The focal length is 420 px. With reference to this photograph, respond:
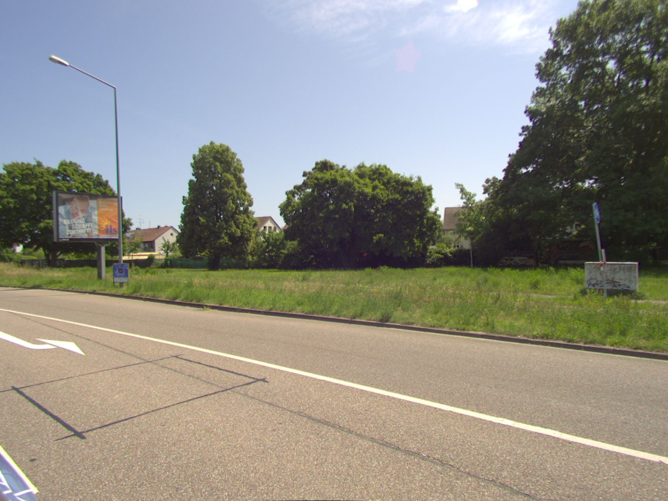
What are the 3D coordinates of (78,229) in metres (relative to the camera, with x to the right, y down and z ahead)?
(-15.13, -1.21, 24.12)

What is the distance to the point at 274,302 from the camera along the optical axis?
11850mm

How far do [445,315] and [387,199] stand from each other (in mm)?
28322

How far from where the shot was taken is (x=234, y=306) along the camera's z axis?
12.7 metres

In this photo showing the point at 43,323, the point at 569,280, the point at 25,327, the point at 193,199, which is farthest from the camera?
the point at 193,199

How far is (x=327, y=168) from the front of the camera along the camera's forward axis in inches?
1669

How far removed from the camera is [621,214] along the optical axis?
27.0 metres

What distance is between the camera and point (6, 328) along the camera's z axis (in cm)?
954

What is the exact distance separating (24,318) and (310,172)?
115 feet

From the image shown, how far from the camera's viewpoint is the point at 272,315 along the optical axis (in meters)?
11.3

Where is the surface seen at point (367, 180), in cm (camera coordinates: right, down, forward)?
(310, -629, 3865)

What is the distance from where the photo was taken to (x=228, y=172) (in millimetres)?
50648

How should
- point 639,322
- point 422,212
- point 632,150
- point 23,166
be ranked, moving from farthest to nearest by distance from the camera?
point 23,166 → point 422,212 → point 632,150 → point 639,322

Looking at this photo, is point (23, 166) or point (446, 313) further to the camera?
point (23, 166)

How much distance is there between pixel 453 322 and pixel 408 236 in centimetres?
2881

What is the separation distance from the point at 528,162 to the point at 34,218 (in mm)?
57918

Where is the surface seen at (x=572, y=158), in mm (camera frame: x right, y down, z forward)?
(18194, -6874, 32427)

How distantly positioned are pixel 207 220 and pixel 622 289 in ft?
135

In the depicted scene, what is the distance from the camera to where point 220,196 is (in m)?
47.1

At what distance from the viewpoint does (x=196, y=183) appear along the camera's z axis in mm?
48433

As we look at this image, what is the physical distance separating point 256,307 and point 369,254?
32.4 meters

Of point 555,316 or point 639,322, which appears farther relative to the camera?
point 555,316
